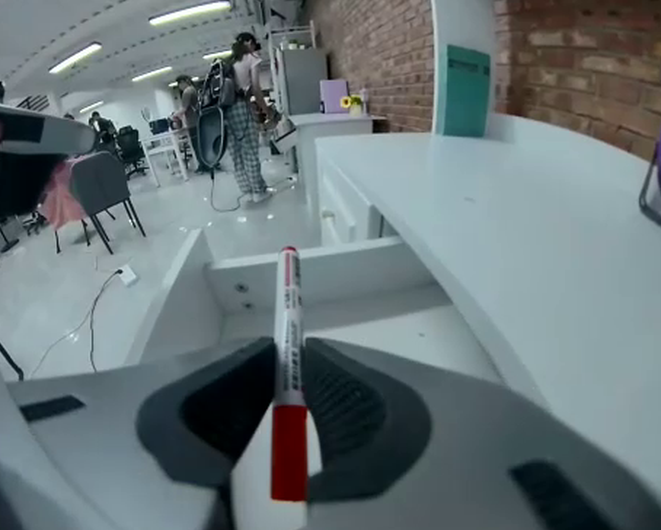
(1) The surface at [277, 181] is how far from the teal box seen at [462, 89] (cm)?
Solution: Just about 223.5 centimetres.
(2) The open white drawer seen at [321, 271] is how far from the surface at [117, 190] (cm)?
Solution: Just about 176.5 centimetres.
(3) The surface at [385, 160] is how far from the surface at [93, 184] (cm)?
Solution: Just about 180.4 centimetres.
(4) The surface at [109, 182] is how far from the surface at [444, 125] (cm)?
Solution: Just about 191.5 centimetres.
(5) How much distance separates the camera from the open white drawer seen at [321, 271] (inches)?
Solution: The camera is 9.4 inches from the open white drawer seen at [321, 271].
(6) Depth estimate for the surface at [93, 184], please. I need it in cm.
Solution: It's about 90.5 centimetres away.
